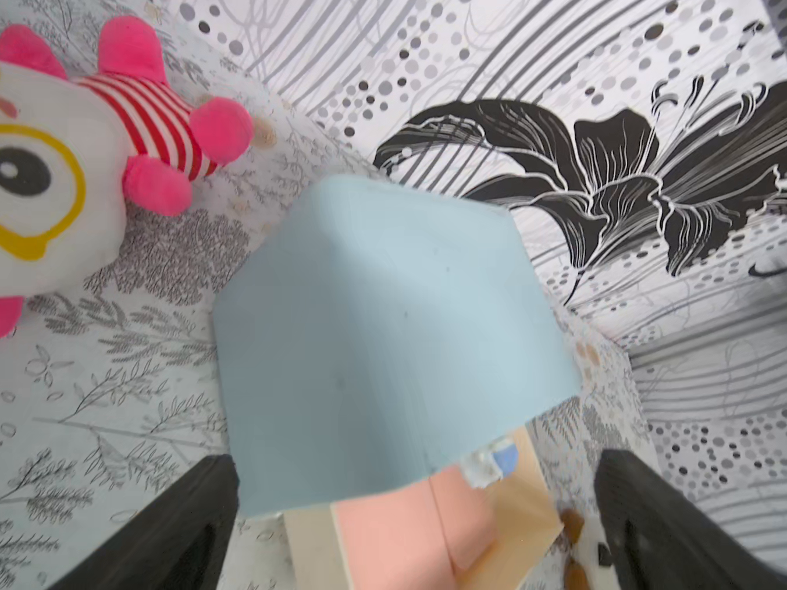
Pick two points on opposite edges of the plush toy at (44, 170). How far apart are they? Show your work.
Actual span ~ 14.3 cm
Edges: (18, 26), (65, 285)
Apparent span = sqrt((65 - 18)**2 + (285 - 26)**2) = 263 px
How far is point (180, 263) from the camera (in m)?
0.284
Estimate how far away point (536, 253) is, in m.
0.616
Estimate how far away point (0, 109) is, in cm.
18.1
